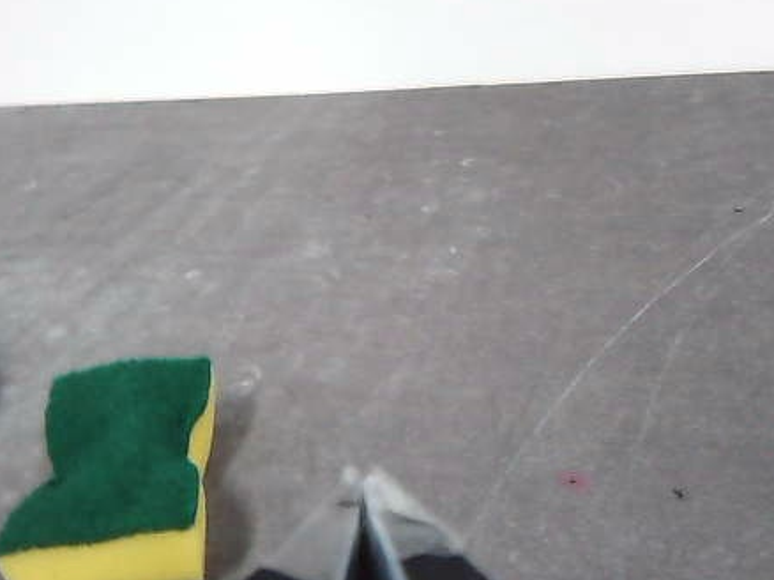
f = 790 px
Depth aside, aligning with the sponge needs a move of 8 cm left and 8 cm down.
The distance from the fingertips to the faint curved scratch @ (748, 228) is 41 cm.
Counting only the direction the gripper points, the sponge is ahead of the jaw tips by 11 cm.
